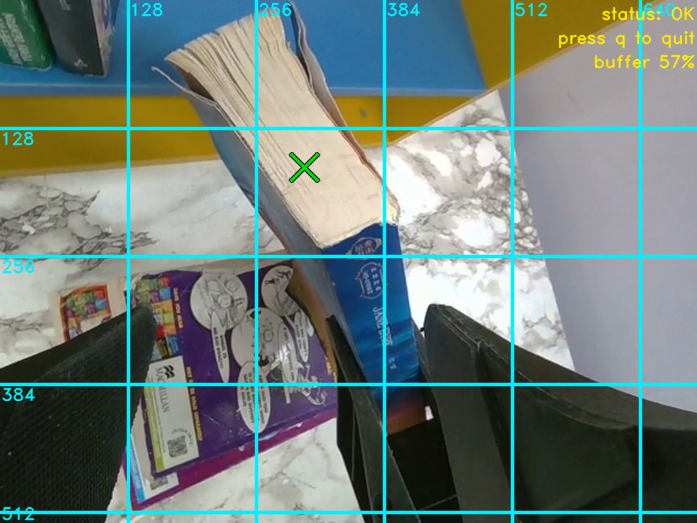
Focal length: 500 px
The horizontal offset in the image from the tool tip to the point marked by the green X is 5 millimetres to the right.
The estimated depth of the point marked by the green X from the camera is 153 millimetres.
